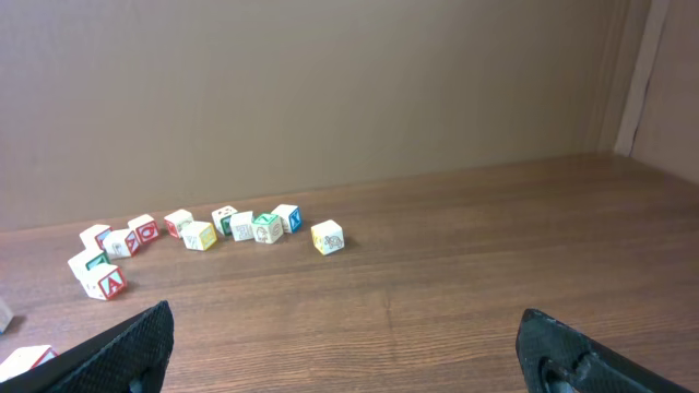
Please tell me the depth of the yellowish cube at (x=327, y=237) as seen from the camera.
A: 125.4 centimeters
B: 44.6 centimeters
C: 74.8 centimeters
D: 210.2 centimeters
B
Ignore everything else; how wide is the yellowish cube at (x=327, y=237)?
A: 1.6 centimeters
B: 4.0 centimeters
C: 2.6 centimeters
B
